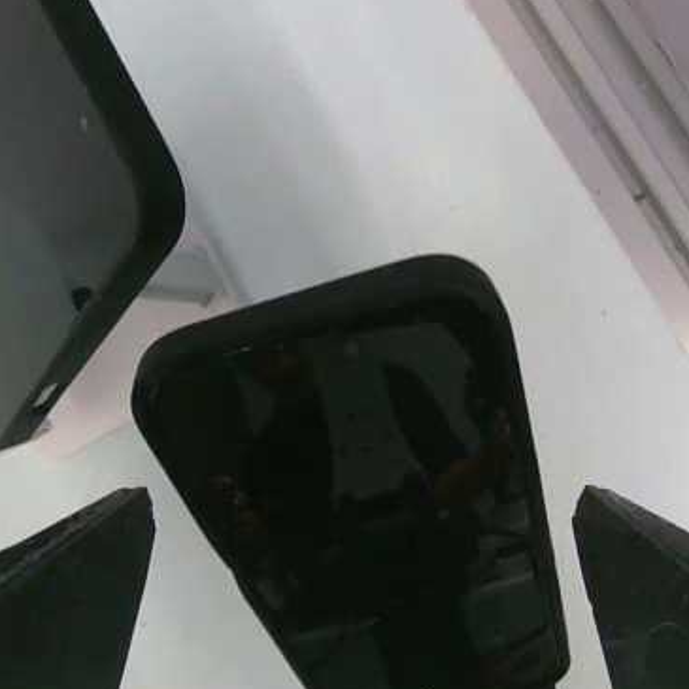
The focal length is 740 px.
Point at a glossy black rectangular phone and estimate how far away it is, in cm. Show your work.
Position in the image: (359, 508)
Edges: (213, 548), (536, 468)
Apparent size = √((536 - 213)² + (548 - 468)²) = 333 px
Actual size ≈ 7.5 cm
Depth = focal length × actual size / apparent size = 740 × 7.5 / 333 = 16.7 cm
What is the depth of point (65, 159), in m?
0.17
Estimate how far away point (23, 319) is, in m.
0.20
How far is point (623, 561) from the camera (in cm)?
12.3
